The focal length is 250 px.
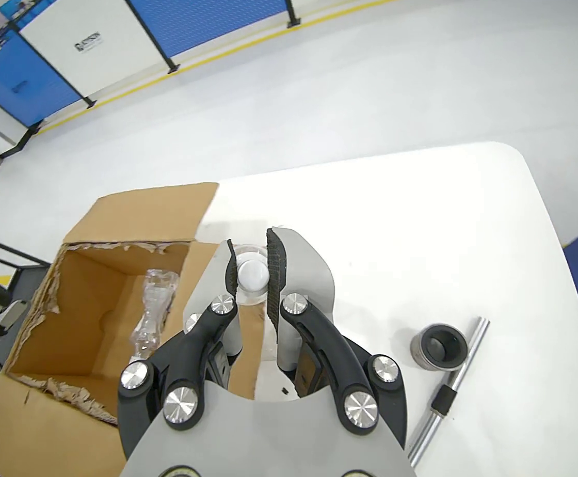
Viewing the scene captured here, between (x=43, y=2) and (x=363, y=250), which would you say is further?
(x=43, y=2)

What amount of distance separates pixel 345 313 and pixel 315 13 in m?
2.79

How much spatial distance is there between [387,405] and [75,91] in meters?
4.23

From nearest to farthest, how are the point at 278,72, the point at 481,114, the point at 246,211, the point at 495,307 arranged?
the point at 495,307
the point at 246,211
the point at 481,114
the point at 278,72

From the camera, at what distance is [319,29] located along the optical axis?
2.06m

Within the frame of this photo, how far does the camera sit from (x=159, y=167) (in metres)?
1.85

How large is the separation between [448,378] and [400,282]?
0.14 m

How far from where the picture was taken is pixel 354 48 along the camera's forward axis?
70.69 inches

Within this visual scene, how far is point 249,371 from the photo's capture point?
254 mm

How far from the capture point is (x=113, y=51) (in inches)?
94.37

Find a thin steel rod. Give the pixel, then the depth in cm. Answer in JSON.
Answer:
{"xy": [451, 382], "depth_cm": 30.3}

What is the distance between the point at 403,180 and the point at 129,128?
271.1cm

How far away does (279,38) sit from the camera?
218.7 centimetres

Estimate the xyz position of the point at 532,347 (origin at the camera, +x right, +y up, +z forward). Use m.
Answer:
(0.312, -0.139, 0.305)

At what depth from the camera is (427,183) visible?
0.45m

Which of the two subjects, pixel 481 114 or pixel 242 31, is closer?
pixel 481 114

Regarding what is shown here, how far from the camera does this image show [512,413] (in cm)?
28.1

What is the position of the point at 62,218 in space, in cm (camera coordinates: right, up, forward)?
(-192.4, 16.1, 194.2)

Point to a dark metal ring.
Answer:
(438, 346)
